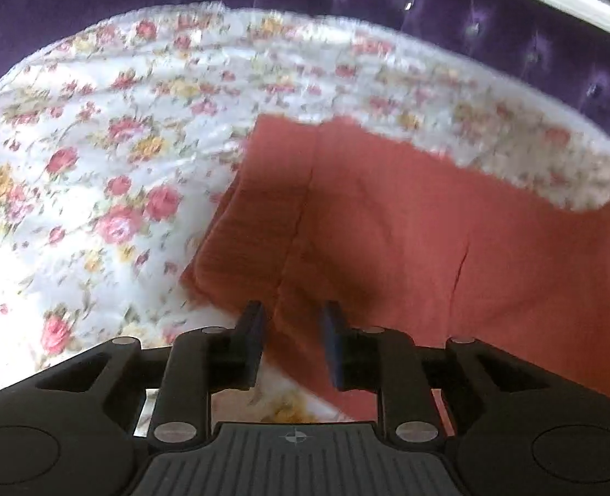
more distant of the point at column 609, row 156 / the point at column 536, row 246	the point at column 609, row 156
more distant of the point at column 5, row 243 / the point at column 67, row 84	the point at column 67, row 84
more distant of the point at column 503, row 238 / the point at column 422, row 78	the point at column 422, row 78
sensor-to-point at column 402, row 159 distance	10.8 inches
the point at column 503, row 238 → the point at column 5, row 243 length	13.2 inches
